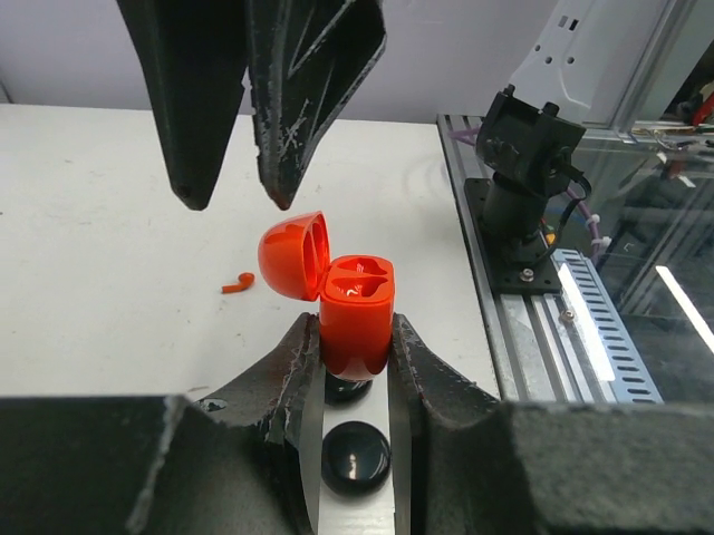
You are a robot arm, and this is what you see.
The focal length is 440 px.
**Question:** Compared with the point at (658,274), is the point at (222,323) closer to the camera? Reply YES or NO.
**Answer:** YES

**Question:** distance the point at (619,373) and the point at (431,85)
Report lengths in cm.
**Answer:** about 52 centimetres

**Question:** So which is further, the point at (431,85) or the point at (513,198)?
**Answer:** the point at (431,85)

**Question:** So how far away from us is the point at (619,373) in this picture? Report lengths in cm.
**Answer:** about 36 centimetres

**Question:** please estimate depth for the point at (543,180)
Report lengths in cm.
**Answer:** about 40 centimetres

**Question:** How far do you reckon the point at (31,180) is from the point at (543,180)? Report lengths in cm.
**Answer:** about 59 centimetres

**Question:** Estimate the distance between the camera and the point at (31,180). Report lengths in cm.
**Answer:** about 53 centimetres

